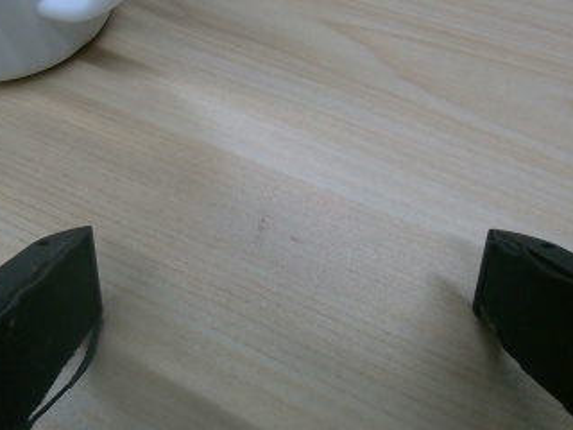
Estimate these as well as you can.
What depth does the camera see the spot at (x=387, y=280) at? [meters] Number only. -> 0.105
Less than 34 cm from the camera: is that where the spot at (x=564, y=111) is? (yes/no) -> yes
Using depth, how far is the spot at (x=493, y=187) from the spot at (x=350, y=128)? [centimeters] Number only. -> 4.6
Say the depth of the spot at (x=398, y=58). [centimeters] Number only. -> 14.4
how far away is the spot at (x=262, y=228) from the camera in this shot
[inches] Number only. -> 4.3
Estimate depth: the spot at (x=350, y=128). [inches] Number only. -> 5.0
